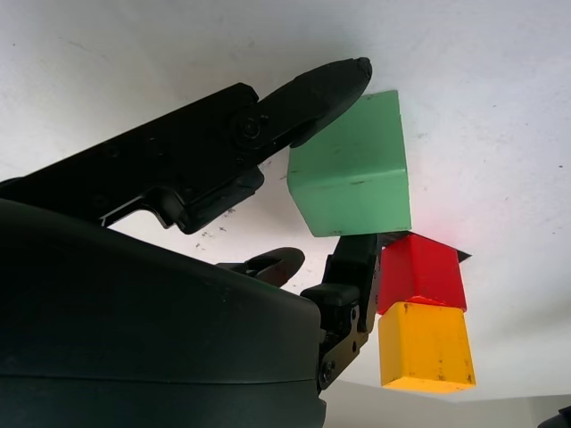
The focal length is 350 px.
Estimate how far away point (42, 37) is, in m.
0.16
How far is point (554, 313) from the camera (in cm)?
35.5
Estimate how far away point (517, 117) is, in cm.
16.5
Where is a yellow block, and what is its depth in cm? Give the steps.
Location: (423, 338)
Opposite edges: (380, 350), (468, 345)
Size in the image = sqrt((468 - 380)^2 + (350 - 345)^2) = 88 px
Real size: about 5.7 cm
Depth = focal length * real size / size in the image = 350 * 5.7 / 88 = 22.7 cm
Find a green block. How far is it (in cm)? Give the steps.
Location: (348, 178)
Opposite edges: (288, 172), (405, 159)
Size in the image = sqrt((405 - 288)^2 + (172 - 159)^2) = 118 px
Real size: about 4.6 cm
Depth = focal length * real size / size in the image = 350 * 4.6 / 118 = 13.6 cm
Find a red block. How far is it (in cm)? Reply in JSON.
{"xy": [419, 267], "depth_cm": 24.1}
